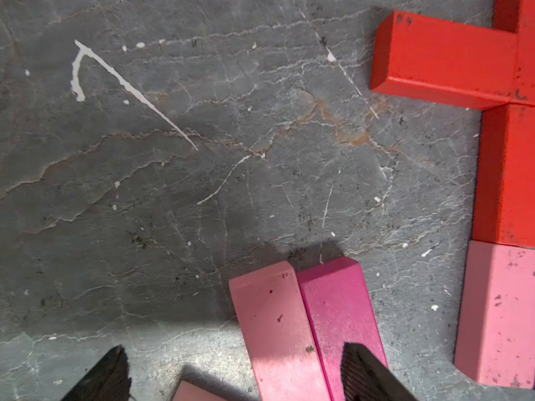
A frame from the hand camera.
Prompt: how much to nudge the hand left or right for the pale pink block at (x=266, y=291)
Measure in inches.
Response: Right 0.5 inches

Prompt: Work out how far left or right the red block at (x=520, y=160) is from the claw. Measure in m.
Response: Right 0.127 metres

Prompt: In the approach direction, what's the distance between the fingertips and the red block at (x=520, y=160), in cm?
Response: 6.4 centimetres

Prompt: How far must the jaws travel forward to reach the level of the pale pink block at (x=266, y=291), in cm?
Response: 3.3 centimetres

